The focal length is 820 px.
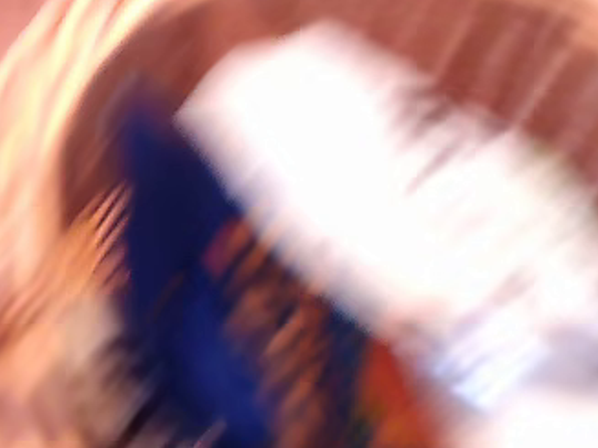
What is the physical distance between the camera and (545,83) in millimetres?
243

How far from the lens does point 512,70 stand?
0.249 meters

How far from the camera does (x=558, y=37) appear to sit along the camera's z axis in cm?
23.0

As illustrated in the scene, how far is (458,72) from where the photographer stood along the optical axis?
262 millimetres

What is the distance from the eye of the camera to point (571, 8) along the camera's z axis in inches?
8.83

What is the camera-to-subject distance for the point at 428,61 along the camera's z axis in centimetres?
26.5

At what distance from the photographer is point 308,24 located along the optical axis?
267mm

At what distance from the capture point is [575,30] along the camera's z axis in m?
0.226
